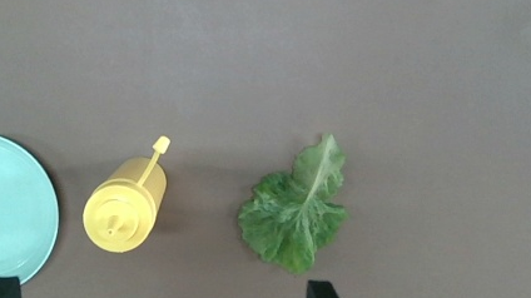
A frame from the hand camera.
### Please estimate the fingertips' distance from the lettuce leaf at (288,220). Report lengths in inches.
My estimate: 17.1 inches.

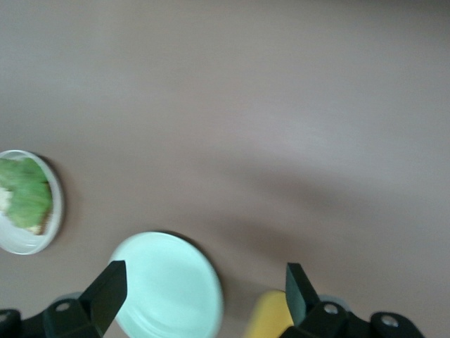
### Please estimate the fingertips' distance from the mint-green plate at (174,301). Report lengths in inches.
My estimate: 12.7 inches.

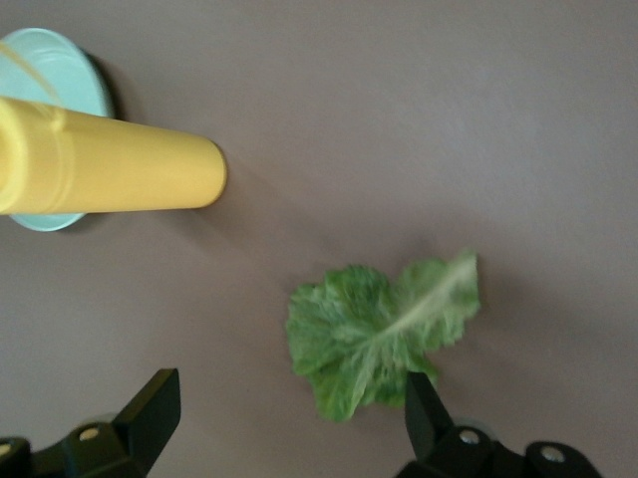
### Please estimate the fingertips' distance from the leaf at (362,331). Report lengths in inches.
My estimate: 5.1 inches.

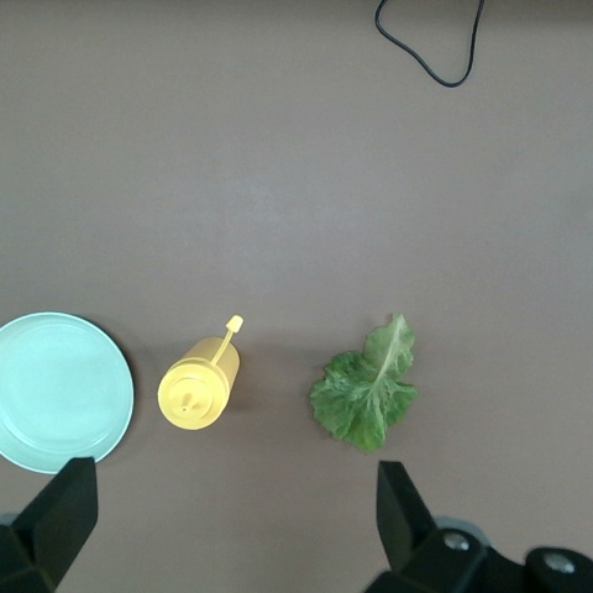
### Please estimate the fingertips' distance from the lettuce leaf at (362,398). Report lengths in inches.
My estimate: 17.2 inches.

